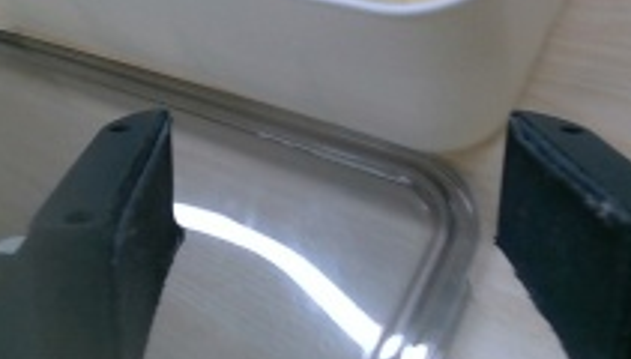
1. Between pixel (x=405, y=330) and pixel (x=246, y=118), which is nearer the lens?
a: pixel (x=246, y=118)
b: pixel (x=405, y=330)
b: pixel (x=405, y=330)
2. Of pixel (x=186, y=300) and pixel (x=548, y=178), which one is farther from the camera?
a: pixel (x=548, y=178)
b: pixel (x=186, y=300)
b: pixel (x=186, y=300)
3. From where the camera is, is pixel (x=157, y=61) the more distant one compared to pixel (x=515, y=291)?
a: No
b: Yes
b: Yes
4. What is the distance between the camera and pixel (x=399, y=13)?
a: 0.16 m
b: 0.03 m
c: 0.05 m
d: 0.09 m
a: 0.16 m
